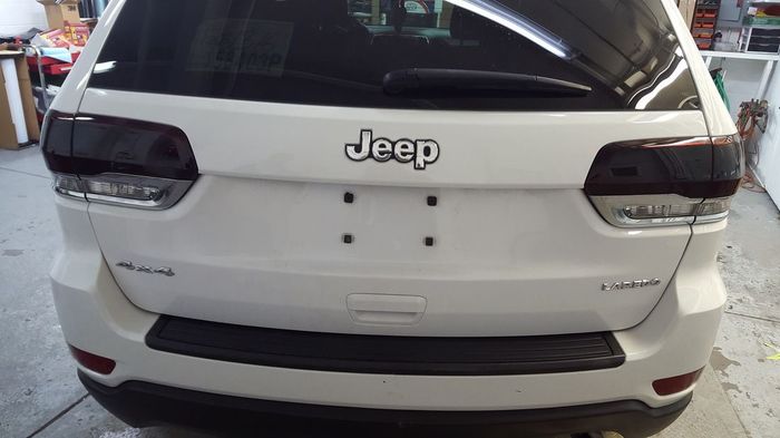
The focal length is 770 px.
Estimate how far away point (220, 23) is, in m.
1.834
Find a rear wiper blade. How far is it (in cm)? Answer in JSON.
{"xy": [476, 84], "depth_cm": 171.3}
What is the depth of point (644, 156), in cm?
173.8
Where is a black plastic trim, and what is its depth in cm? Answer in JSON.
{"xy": [383, 349], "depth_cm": 182.9}
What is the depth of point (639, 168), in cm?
173.8
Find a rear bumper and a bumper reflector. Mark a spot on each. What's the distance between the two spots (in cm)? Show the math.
Rear bumper: at (335, 389), depth: about 181.4 cm
Bumper reflector: at (675, 383), depth: about 192.0 cm
Difference across the image: about 83.5 cm
Depth difference = 192.0 - 181.4 = 10.6 cm
Straight-line distance = sqrt(difference across the image^2 + depth difference^2) = sqrt(83.5^2 + 10.6^2) = 84.2 cm
